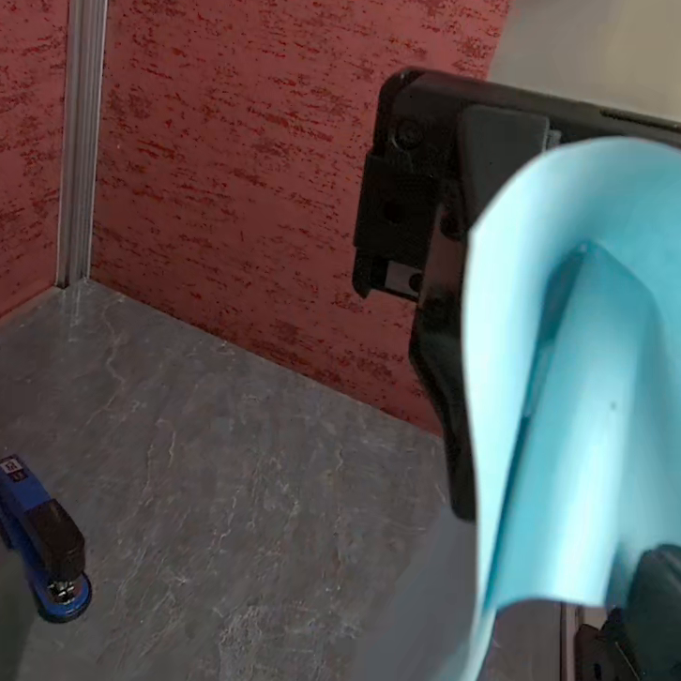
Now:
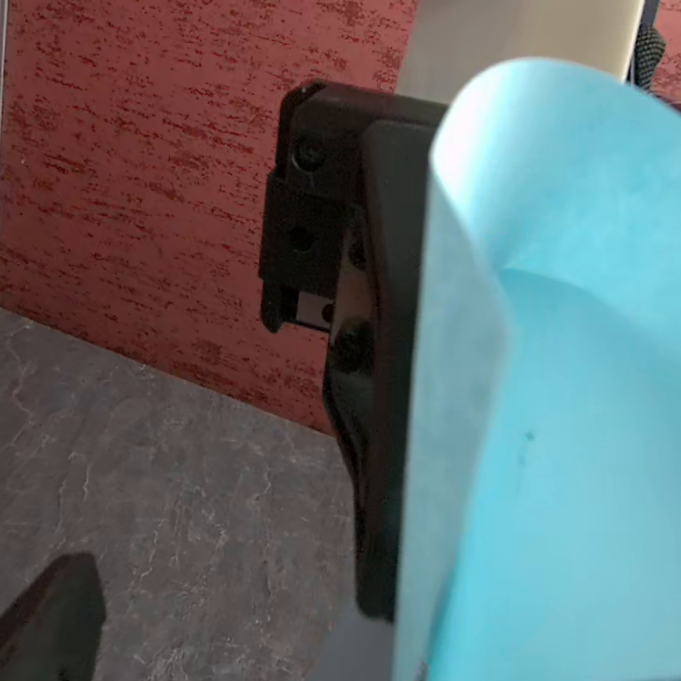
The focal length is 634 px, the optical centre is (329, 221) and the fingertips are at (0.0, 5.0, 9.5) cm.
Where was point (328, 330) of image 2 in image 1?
[415, 297]
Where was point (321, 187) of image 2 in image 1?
[416, 165]
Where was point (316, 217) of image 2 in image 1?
[411, 193]
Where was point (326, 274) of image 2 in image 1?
[417, 245]
